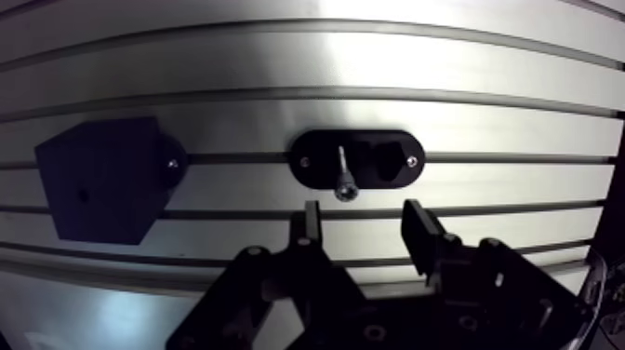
Prompt: What distance is there between the spot at (305,30) and the black block at (100,177) (centimeters)? Number only.
Response: 17.4

Prompt: What distance is there between the spot at (272,20) and the small metal bolt at (342,175) (centimeters)? Number only.
Response: 12.2

Prompt: What distance is there between the spot at (522,239) and the black oval holder at (356,160) (centimeters)? Number only.
Response: 19.9

Prompt: What distance is there between the slotted table at (278,66) and the spot at (286,157) (centimeters)? Number only.
Response: 7.2

Prompt: What distance is there between the spot at (271,231) and the spot at (104,124) (centimeters)? Number only.
Response: 16.4

